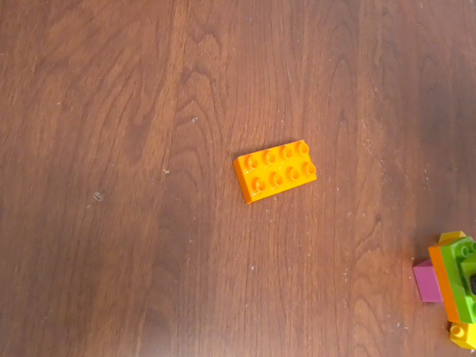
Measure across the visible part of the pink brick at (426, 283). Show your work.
Real size ~ 3.7 cm
Edges: (420, 263), (433, 302)
Apparent size = sqrt((433 - 420)**2 + (302 - 263)**2) = 41 px
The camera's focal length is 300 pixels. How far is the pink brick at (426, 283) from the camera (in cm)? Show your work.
Depth = focal length * real size / apparent size = 300 * 3.7 / 41 = 27.1 cm
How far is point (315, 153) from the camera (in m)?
0.257
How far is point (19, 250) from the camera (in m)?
0.162
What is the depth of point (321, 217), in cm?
24.8
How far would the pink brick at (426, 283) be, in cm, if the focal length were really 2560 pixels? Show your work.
Depth = focal length * real size / apparent size = 2560 * 3.7 / 41 = 231.0 cm
